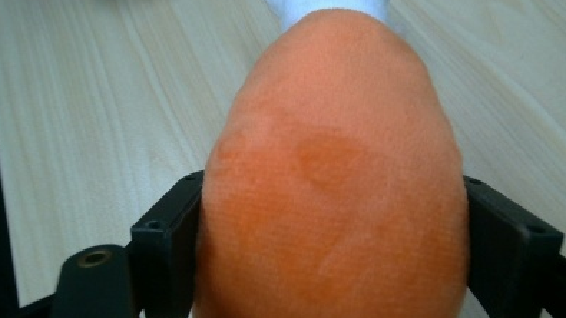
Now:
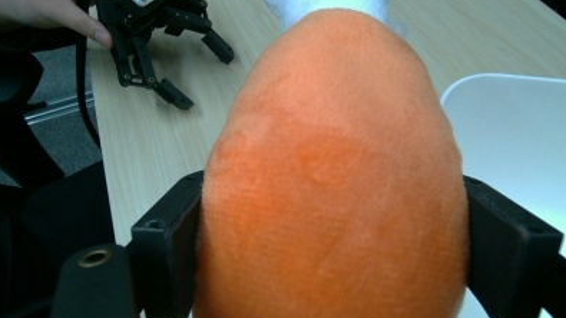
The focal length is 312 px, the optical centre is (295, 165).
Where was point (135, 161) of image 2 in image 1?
[52, 91]
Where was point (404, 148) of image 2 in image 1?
moved
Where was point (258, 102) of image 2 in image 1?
moved
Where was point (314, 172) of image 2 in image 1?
moved
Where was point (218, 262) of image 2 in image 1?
moved
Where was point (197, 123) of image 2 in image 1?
[168, 9]
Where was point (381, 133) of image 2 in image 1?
moved
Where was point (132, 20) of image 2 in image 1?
out of view
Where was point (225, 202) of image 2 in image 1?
moved
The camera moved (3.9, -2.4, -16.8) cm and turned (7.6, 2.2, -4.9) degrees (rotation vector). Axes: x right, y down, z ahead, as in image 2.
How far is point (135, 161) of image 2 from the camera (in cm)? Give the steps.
In image 1: (52, 91)
Lens distortion: small
With the camera's turn undone = (52, 91) rotated by (-7.6, -2.2, 4.9) degrees = (45, 111)
Disparity in x = 45 - 135 = -90 px
Pixels from centre = 45 - 295 = -250 px
Depth = (focal length × move right - pixels from centre × move ahead) / disparity = (312 × 3.9 - (-250) × (-16.8)) / (-90) = (1216.8 - 4200) / (-90) = -2983.2 / (-90) = 33.1 cm
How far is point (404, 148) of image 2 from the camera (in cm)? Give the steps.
In image 1: it moved, so can't triangulate
Depth ≈ 6.5 cm
